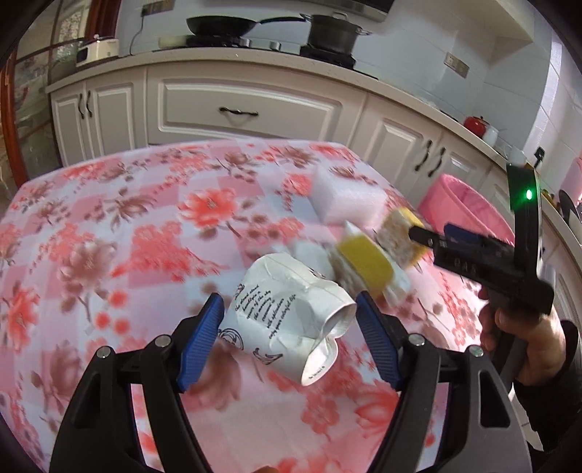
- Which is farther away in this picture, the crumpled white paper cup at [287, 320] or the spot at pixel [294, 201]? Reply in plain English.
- Of the crumpled white paper cup at [287, 320] and the spot at pixel [294, 201], the more remote from the camera is the spot at pixel [294, 201].
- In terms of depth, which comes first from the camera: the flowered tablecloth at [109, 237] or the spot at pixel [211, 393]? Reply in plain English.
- Weighing the flowered tablecloth at [109, 237] against the spot at pixel [211, 393] for camera distance, the nearer is the spot at pixel [211, 393].
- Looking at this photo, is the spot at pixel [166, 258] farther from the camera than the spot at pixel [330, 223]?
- No
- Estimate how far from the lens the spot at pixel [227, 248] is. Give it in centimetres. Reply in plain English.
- The distance between the camera and the spot at pixel [227, 248] comes out to 22.3 centimeters.
